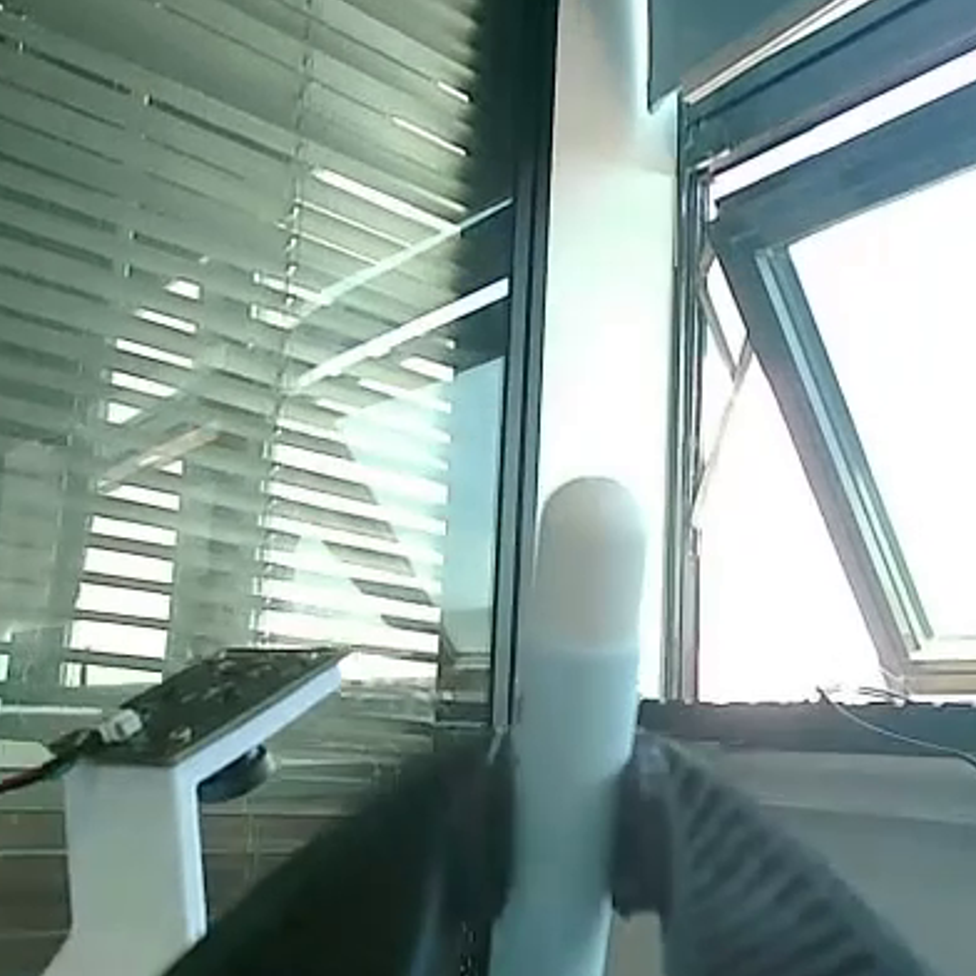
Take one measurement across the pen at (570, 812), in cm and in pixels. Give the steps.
True size ≈ 1.1 cm
Edges: (513, 807), (612, 817)
Size in pixels = sqrt((612 - 513)^2 + (817 - 807)^2) = 100 px
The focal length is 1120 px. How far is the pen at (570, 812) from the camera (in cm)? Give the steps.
Distance from the camera = focal length * true size / size in pixels = 1120 * 1.1 / 100 = 12.3 cm
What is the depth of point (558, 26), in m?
0.98
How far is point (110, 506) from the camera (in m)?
0.74
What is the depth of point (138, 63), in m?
0.78
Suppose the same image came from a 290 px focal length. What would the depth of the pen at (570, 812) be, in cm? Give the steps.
Distance from the camera = focal length * true size / size in pixels = 290 * 1.1 / 100 = 3.2 cm
